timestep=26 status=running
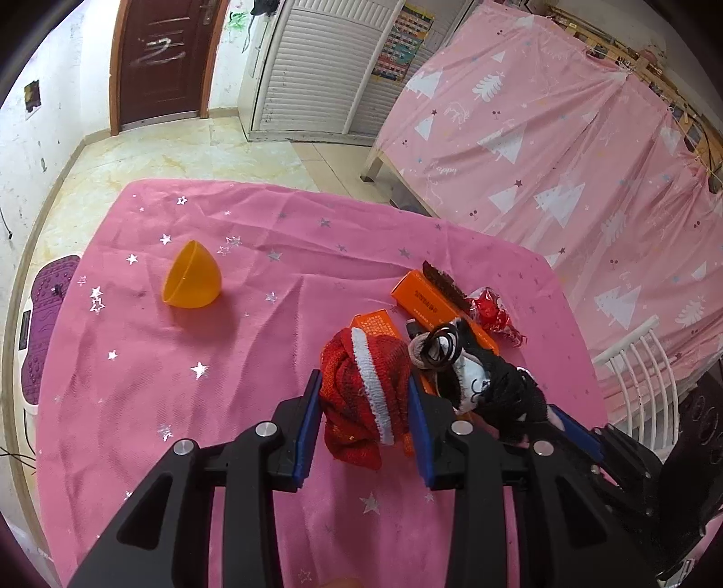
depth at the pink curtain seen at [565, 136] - 761 millimetres
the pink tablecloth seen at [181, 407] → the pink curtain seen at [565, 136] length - 1382 millimetres
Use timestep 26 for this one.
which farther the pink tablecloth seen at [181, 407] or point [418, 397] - the pink tablecloth seen at [181, 407]
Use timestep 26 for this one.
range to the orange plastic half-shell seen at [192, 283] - 135 millimetres
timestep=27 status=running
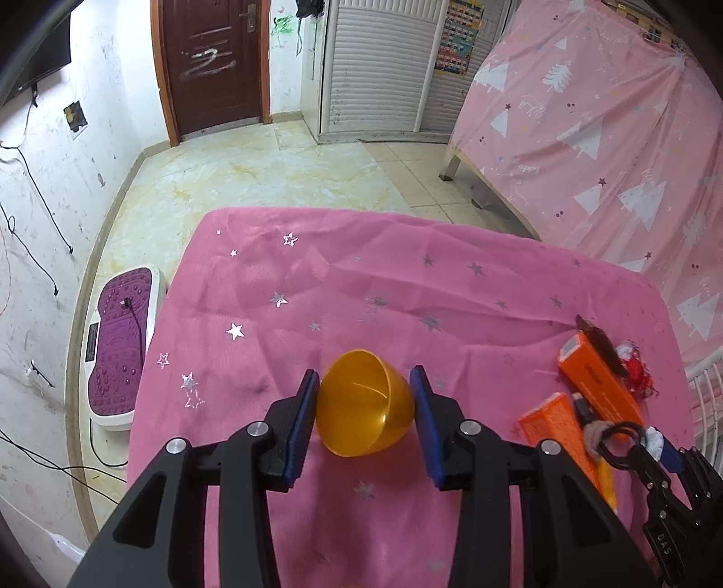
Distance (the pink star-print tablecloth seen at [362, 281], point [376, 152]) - 1865 millimetres
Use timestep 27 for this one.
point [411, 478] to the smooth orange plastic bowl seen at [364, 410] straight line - 46 millimetres
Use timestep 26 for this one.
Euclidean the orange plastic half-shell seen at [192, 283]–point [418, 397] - 131 millimetres
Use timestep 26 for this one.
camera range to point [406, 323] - 209 millimetres
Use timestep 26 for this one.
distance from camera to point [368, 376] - 103 millimetres
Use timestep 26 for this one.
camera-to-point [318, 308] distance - 188 millimetres
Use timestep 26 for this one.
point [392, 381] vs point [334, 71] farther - point [334, 71]
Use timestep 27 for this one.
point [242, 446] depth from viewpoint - 64 millimetres
